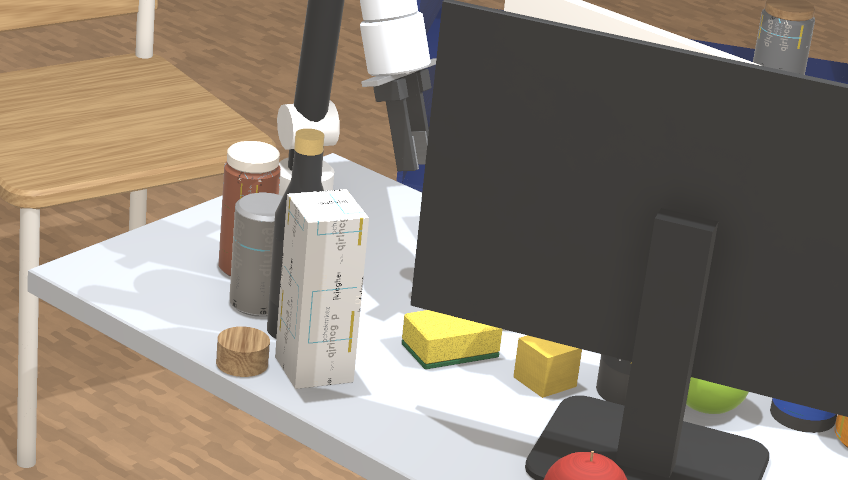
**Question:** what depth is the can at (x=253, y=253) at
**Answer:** 2.25m.

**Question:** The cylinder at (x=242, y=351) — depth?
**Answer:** 2.16m.

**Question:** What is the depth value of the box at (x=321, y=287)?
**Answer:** 2.12m.

